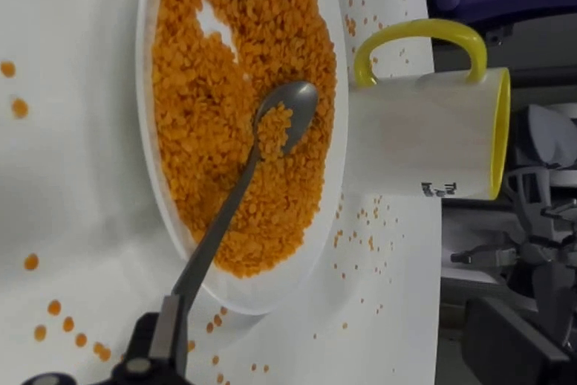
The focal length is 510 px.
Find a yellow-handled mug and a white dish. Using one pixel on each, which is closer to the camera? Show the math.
Yellow-handled mug: pixel (429, 120), depth ≈ 30.2 cm
White dish: pixel (251, 294), depth ≈ 22.8 cm
Depths: 22.8 < 30.2
Closer to the camera: white dish
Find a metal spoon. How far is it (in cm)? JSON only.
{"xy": [294, 94], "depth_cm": 23.9}
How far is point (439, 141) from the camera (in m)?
0.301
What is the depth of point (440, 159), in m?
0.305
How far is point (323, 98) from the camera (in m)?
0.263
